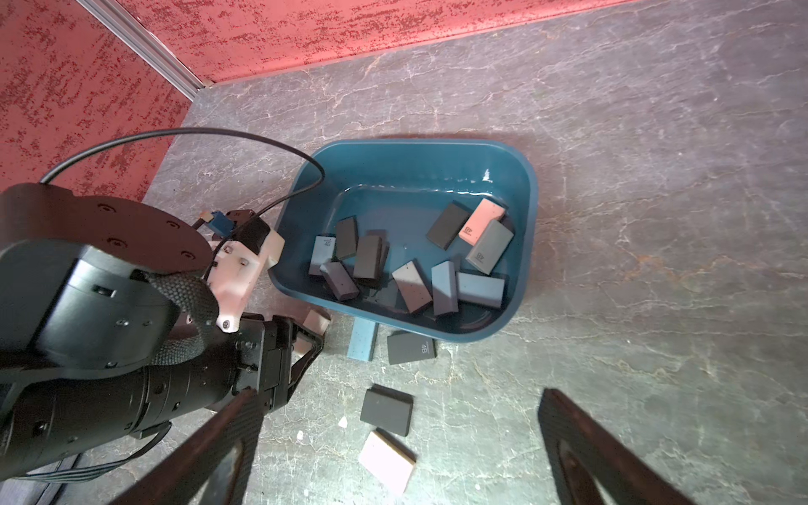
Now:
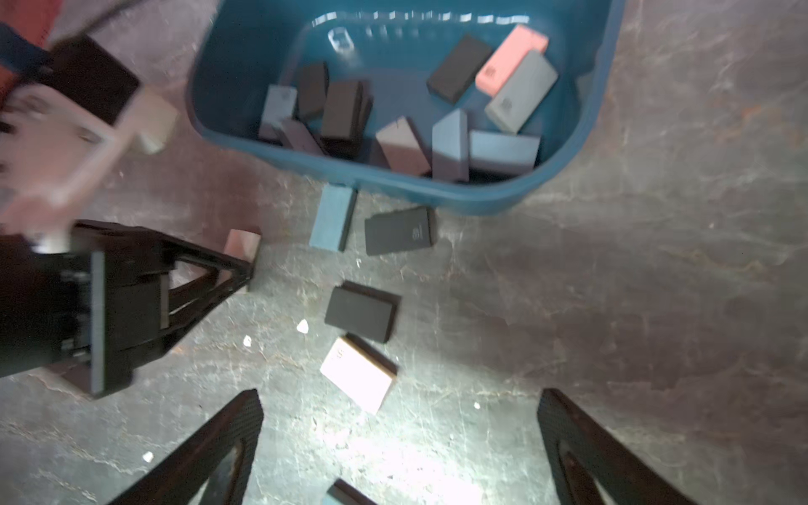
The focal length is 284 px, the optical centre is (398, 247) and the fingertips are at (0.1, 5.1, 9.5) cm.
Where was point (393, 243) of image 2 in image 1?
[408, 354]
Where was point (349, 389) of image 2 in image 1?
[380, 475]
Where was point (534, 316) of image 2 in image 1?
[514, 412]
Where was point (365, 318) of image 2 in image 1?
[390, 415]
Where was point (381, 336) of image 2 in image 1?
[403, 430]
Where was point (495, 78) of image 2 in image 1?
[472, 235]
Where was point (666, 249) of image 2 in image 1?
[600, 359]
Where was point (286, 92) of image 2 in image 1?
[328, 240]
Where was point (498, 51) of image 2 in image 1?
[472, 216]
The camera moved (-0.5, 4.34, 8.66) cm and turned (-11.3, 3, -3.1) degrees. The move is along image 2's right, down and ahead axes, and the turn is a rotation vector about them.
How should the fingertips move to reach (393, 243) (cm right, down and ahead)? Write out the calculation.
Same point in image 1: (408, 354)
Lens distortion: small, but non-square pixels can throw off triangulation
Estimated depth ≈ 19.1 cm
Right of the camera = (x - centre x) · depth / focal length = (393 - 398) · 19.1 / 284 = -0.3 cm
Down from the camera = (y - centre y) · depth / focal length = (243 - 247) · 19.1 / 284 = -0.3 cm
Offset = (right, down, depth) - fingertips = (-0.3, -0.3, 19.1) - (0.1, 5.1, 9.5) = (-0.4, -5.4, 9.6) cm
Between the fingers? no
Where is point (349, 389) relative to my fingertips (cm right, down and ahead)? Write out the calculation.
Same point in image 1: (380, 475)
Lens distortion: small, but non-square pixels can throw off triangulation
Estimated depth ≈ 17.9 cm
Right of the camera ≈ -3.1 cm
Down from the camera ≈ 8.4 cm
Offset = (right, down, depth) - fingertips = (-3.1, 8.4, 17.9) - (0.1, 5.1, 9.5) = (-3.2, 3.3, 8.4) cm
Between the fingers? no
